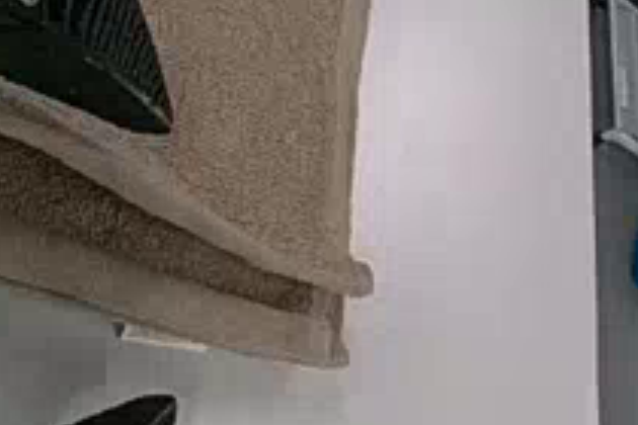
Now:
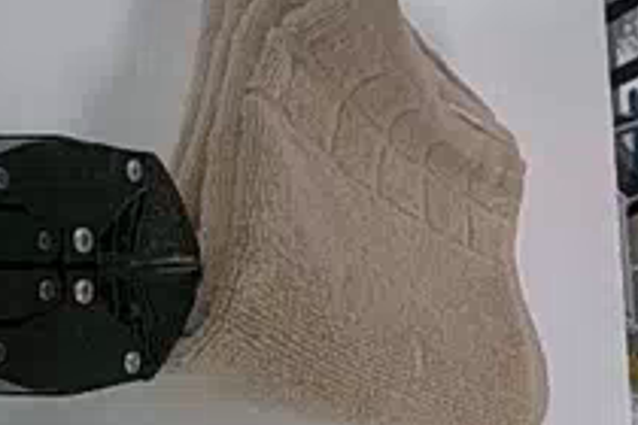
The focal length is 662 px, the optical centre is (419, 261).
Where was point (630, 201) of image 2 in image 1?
out of view
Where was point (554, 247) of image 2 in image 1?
out of view
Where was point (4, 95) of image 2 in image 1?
out of view
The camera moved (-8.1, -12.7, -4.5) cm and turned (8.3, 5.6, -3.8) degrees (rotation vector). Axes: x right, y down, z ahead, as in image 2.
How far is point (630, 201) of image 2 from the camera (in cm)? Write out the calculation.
In image 1: out of view, so can't triangulate
Estimated depth: about 249.6 cm
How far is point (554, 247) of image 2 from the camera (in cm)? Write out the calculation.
In image 1: out of view, so can't triangulate
Estimated depth: about 45.9 cm
